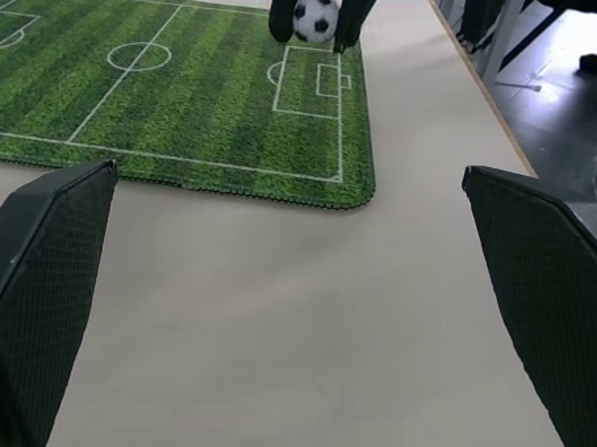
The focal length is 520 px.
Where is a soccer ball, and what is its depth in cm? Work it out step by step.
Pixel: (317, 9)
Opposite edges: (293, 18), (338, 18)
Apparent size = 338 - 293 = 45 px
True size: about 2.2 cm
Depth = focal length * true size / apparent size = 520 * 2.2 / 45 = 25.4 cm
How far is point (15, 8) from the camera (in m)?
0.333
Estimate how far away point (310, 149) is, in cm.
21.8
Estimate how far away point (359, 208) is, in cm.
19.1
